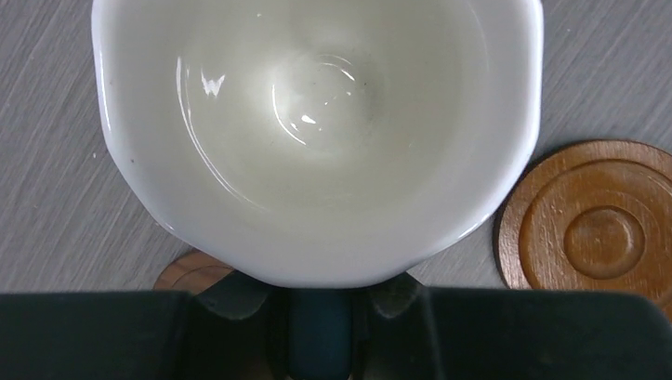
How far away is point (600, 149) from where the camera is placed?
209mm

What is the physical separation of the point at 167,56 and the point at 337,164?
4.6 cm

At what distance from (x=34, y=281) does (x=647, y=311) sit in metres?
0.319

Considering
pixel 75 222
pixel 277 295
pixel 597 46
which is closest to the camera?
pixel 277 295

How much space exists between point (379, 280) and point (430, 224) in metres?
0.015

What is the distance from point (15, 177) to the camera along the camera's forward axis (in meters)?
0.249

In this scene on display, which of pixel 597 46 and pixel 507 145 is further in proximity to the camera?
pixel 597 46

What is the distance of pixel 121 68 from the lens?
3.03 inches

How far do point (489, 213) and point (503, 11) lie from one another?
0.039 metres

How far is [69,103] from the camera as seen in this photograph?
0.241 metres

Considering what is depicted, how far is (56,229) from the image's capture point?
0.251m

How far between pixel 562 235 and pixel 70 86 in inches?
11.79

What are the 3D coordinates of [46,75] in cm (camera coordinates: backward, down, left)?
(-24.0, -7.1, 17.9)

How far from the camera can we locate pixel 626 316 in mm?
35

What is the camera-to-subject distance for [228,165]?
91 mm

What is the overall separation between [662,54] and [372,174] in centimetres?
21.2

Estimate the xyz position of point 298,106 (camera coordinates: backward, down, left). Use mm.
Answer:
(-108, -23, 10)

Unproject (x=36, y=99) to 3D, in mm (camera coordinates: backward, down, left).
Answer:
(-242, -56, 187)

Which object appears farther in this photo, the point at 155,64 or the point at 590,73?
the point at 590,73

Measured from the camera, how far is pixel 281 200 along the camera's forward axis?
0.090m

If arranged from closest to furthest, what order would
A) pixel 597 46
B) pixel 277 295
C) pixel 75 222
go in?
pixel 277 295, pixel 597 46, pixel 75 222

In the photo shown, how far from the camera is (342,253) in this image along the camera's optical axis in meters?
0.082

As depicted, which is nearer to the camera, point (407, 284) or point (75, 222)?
point (407, 284)
